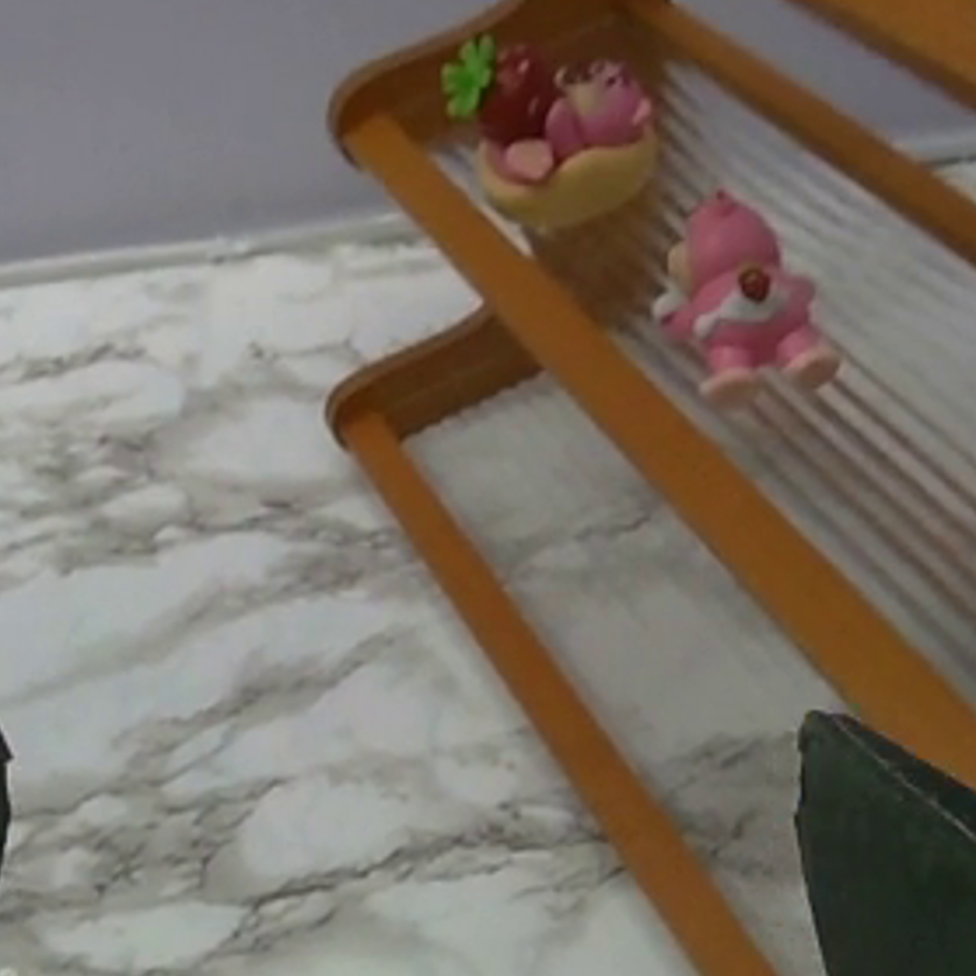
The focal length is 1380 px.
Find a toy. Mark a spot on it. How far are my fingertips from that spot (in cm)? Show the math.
Where the fingertips would meet: pixel (394, 752), depth ≈ 14.9 cm
Toy: pixel (732, 302), depth ≈ 38.1 cm
Forward = object depth − fingertip depth = 38.1 − 14.9 = 23.2 cm
Right of the fingertips ≈ 8.4 cm
Down from the fingertips ≈ -9.4 cm
Total distance = √(forward² + right² + down²) = √(23.2² + 8.4² + (-9.4)²) = 26.4 cm
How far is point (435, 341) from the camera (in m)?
0.627
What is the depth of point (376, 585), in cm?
59.2
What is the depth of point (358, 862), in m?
0.504
